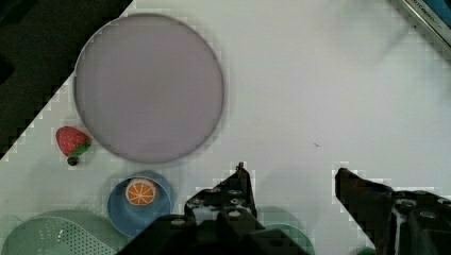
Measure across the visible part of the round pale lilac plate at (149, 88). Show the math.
Real span ~ 21.5 cm
Edge pixels: (74, 88), (223, 88)
Apparent span = 223 - 74 = 149 px
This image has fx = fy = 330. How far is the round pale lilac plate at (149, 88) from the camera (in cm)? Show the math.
Depth = focal length * real span / apparent span = 330 * 21.5 / 149 = 47.6 cm
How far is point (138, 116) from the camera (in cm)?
49.2
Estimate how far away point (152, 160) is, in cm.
49.0
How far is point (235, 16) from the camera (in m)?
0.509
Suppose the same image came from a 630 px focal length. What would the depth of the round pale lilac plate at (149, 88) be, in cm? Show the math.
Depth = focal length * real span / apparent span = 630 * 21.5 / 149 = 90.9 cm
